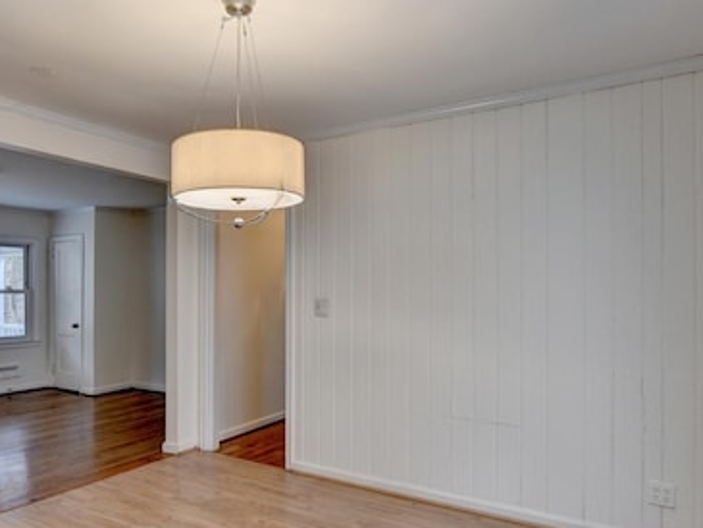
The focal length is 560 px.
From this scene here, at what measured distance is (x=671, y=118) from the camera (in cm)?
296

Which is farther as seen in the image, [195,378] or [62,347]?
[62,347]

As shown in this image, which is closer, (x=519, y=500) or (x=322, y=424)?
(x=519, y=500)

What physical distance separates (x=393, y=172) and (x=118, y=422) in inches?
149

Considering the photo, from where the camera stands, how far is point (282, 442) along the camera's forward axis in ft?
15.5

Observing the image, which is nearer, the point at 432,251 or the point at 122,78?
the point at 122,78

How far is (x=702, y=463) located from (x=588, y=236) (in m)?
1.24

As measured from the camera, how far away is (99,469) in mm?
3920

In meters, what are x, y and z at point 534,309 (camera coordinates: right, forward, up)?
(1.02, 3.24, -0.26)

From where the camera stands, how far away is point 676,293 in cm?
292

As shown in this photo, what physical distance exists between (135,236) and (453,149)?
17.2 ft

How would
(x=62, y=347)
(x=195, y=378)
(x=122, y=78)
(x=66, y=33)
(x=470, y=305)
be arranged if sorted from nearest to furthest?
1. (x=66, y=33)
2. (x=122, y=78)
3. (x=470, y=305)
4. (x=195, y=378)
5. (x=62, y=347)

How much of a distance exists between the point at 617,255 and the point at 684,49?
3.30 feet

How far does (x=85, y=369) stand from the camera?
22.4 ft

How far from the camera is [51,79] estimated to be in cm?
287

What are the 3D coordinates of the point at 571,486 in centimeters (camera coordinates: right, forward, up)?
(119, 313, -123)

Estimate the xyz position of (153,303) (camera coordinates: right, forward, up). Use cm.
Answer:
(-272, 738, -55)

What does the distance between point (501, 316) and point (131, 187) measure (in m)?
4.17

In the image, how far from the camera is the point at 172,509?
126 inches

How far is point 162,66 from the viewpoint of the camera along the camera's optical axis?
2.75m

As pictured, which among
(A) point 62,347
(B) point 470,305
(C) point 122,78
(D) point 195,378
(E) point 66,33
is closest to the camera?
(E) point 66,33

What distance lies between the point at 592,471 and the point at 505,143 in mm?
1875

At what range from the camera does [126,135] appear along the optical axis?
3898 millimetres
